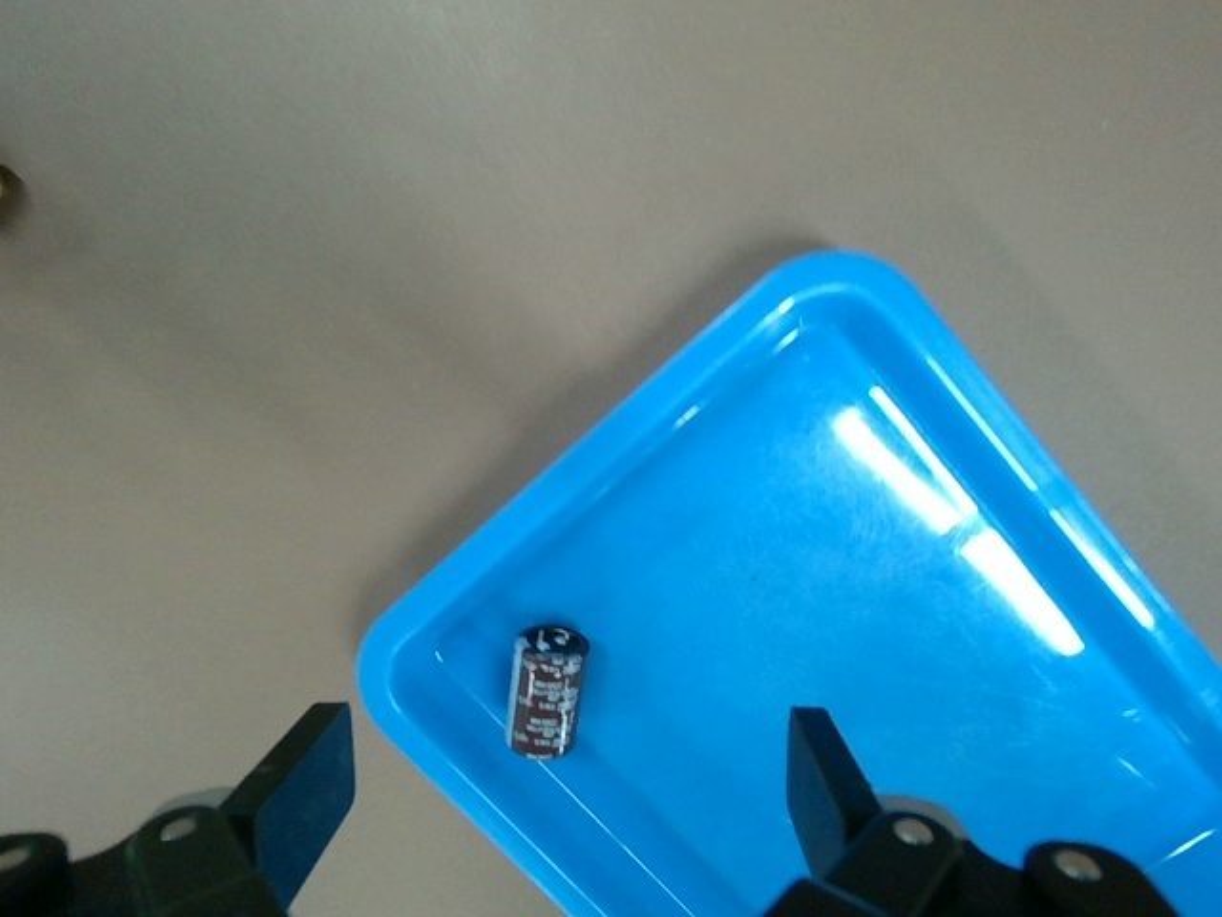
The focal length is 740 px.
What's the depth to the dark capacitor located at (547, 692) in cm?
28.9
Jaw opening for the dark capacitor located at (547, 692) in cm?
2.8
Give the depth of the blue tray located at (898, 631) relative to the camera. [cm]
30.5
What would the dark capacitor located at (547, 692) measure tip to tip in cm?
5.2
